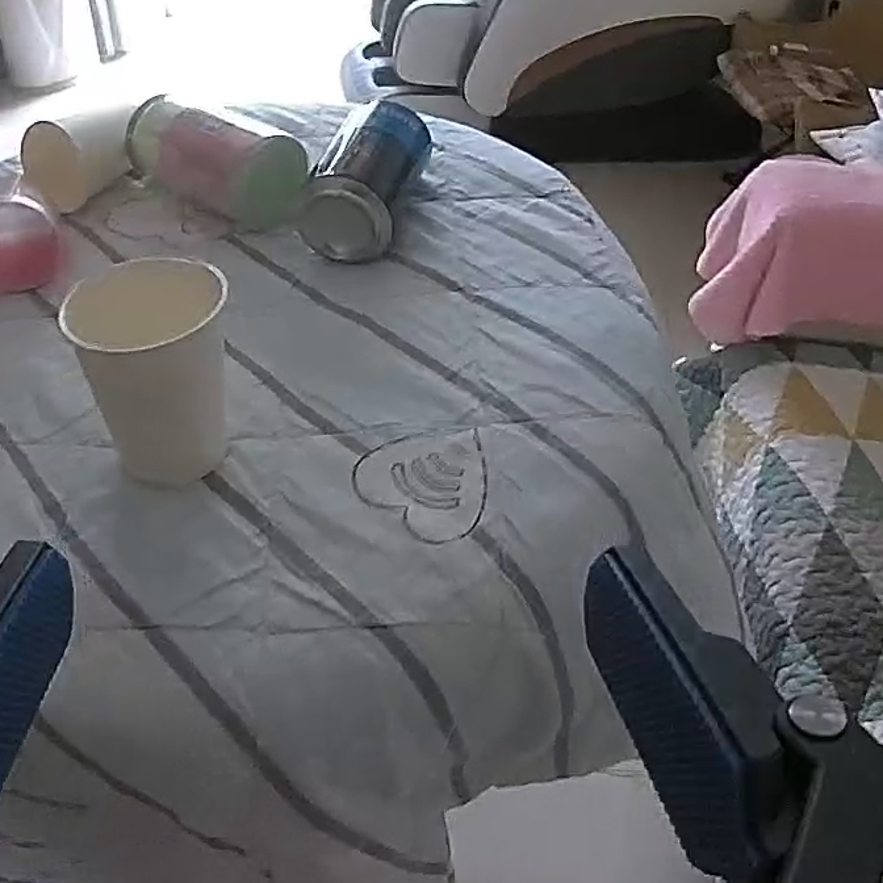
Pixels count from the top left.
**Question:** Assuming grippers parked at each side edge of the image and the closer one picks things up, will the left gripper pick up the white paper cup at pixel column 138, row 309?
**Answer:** yes

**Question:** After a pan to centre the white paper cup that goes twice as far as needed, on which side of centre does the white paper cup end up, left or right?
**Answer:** right

